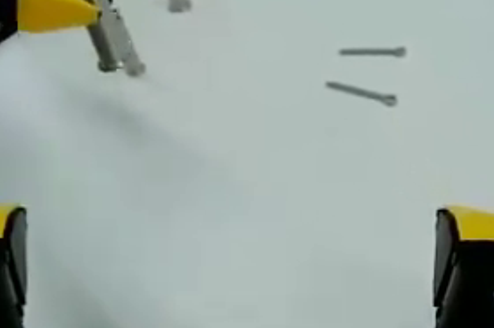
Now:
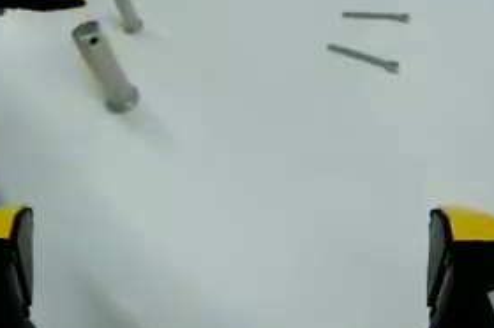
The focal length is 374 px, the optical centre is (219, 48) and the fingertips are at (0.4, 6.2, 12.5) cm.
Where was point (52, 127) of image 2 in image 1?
[57, 164]
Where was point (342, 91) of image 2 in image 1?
[341, 125]
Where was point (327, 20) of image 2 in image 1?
[324, 57]
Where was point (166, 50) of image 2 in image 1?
[169, 92]
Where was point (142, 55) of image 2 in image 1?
[145, 97]
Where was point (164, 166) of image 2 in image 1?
[169, 202]
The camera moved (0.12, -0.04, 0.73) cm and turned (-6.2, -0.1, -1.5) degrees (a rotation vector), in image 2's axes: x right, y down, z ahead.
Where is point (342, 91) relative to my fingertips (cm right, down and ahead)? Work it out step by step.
Same point in image 1: (341, 125)
Lens distortion: small
Without the rotation = (341, 125) rotated by (6.2, 0.1, 1.5) degrees = (338, 87)
Disparity in x = 338 - 342 = -4 px, too small to triangulate
Estimated depth ≈ 22.2 cm
Right of the camera ≈ 7.6 cm
Down from the camera ≈ 2.7 cm
From the fingertips = (right, down, depth) - fingertips = (7.6, 2.7, 22.2) - (0.4, 6.2, 12.5) = (7.2, -3.5, 9.7) cm
Between the fingers? no
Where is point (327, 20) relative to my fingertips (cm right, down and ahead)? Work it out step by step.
Same point in image 1: (324, 57)
Lens distortion: small
Without the rotation = (324, 57) rotated by (6.2, 0.1, 1.5) degrees = (325, 19)
Disparity in x = 325 - 327 = -2 px, too small to triangulate
Estimated depth ≈ 27.9 cm
Right of the camera ≈ 8.3 cm
Down from the camera ≈ -2.1 cm
From the fingertips = (right, down, depth) - fingertips = (8.3, -2.1, 27.9) - (0.4, 6.2, 12.5) = (7.9, -8.3, 15.4) cm
Between the fingers? no
